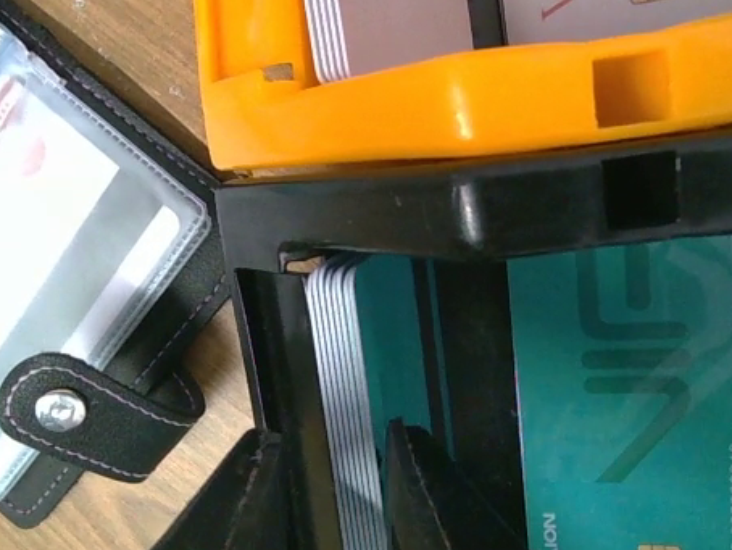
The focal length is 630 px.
**Point (105, 355) — depth? Report lengths in centimetres. Tell me briefly.**
The depth of point (105, 355) is 14 centimeters.

**Point (181, 487) or point (415, 325): which one is farther away from the camera? Tell me briefly.**
Comparing point (415, 325) and point (181, 487), the more distant object is point (181, 487).

**what depth is point (532, 173) at
Report lengths in centimetres. Tell me briefly.**
The depth of point (532, 173) is 6 centimeters.

**In this picture, how far from the camera is point (457, 100)? Report lengths in centimetres. Tell me briefly.**
Seen from the camera, point (457, 100) lies at a depth of 6 centimeters.

**Using depth, how far is point (457, 100) from point (105, 355)? Report lengths in centimetres. Tell me briefly.**
Straight-line distance, point (457, 100) to point (105, 355): 11 centimeters.

**Need depth of point (690, 387) from the camera. Report lengths in centimetres. Tell me briefly.**
The estimated depth of point (690, 387) from the camera is 12 centimeters.

